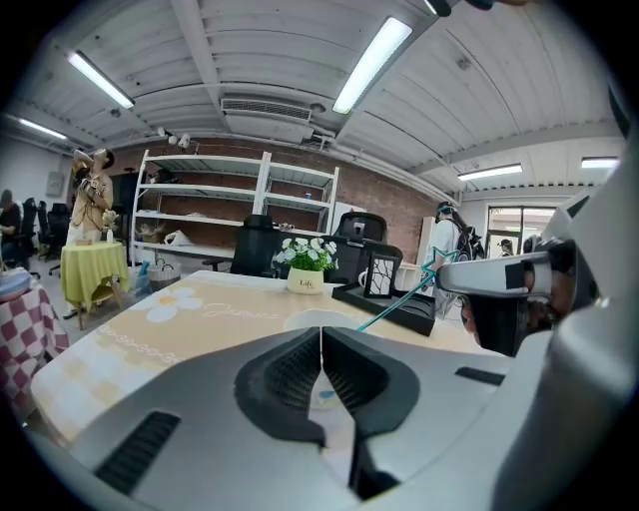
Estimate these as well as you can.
point (220, 239) depth estimate (meters): 2.1
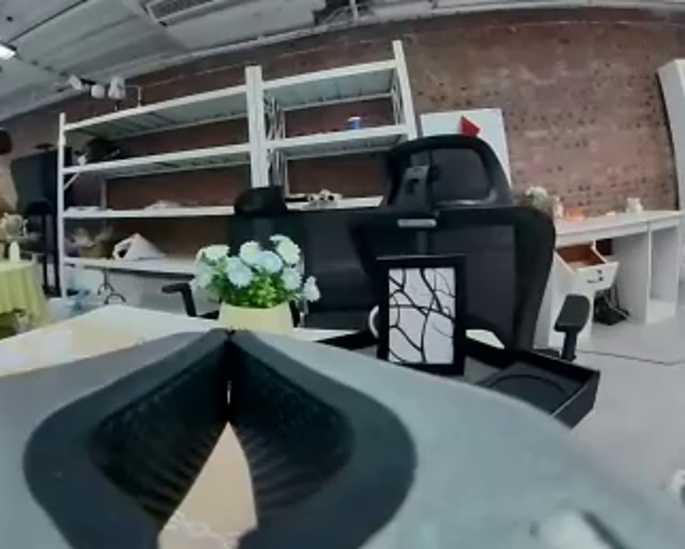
point (26, 39) depth estimate (meters): 1.5
